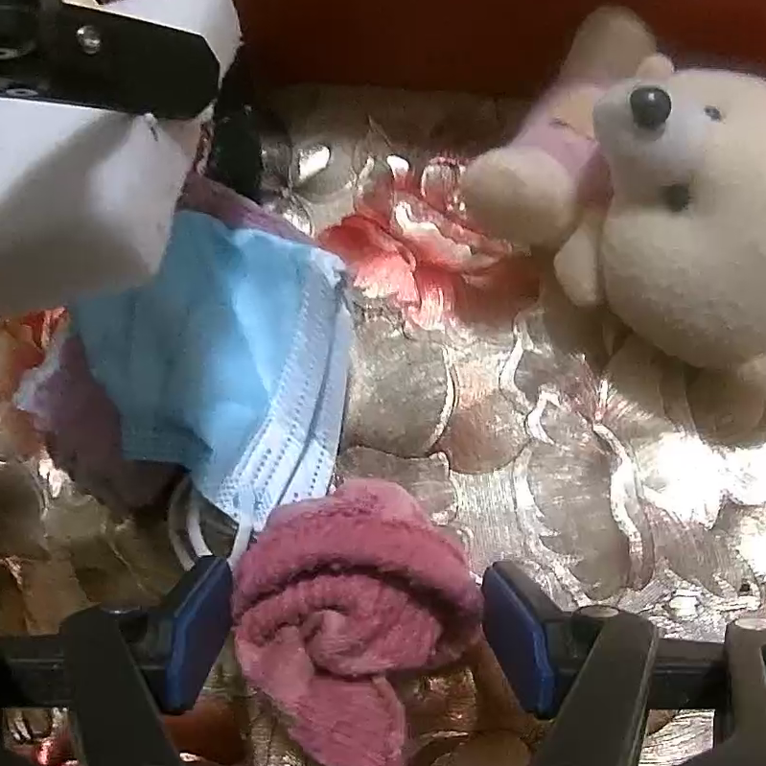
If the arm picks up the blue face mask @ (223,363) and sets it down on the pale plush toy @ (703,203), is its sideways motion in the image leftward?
no
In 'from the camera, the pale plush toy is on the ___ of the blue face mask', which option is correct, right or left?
right
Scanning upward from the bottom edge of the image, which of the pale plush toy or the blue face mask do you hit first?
the blue face mask
